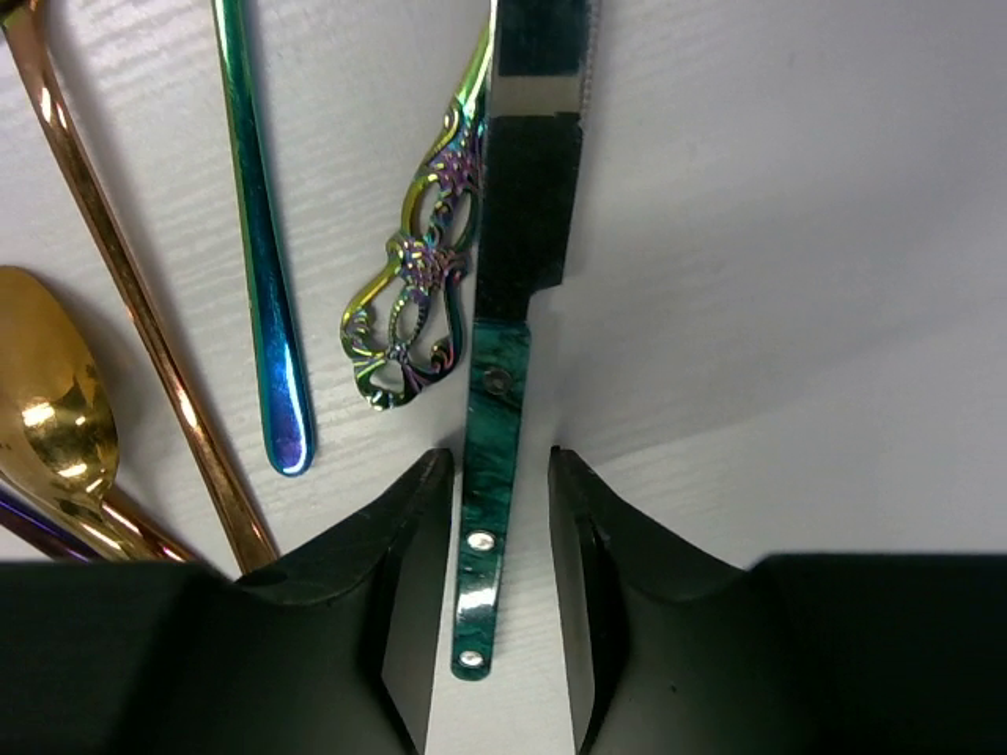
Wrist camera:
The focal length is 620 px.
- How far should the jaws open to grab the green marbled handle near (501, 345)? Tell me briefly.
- Approximately 0.5 inches.
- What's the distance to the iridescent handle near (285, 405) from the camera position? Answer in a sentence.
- It's about 5.5 inches away.
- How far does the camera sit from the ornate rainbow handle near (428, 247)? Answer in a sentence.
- I'd say 4.8 inches.
